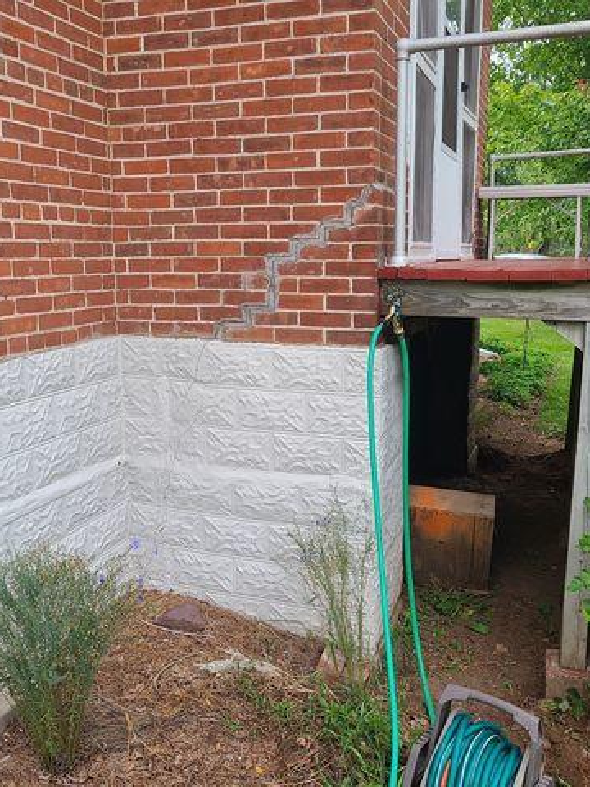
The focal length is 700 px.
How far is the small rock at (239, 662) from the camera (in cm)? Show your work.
Opposite edges: (198, 667), (280, 671)
Actual size ≈ 36.5 cm
Size in the image = √((280 − 198)² + (671 − 667)²) = 82 px
Distance from the camera = focal length × actual size ÷ size in the image = 700 × 36.5 ÷ 82 = 311.6 cm
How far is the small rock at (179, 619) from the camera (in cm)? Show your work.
Opposite edges: (152, 622), (207, 622)
Actual size ≈ 26.7 cm
Size in the image = 207 − 152 = 55 px
Distance from the camera = focal length × actual size ÷ size in the image = 700 × 26.7 ÷ 55 = 339.8 cm
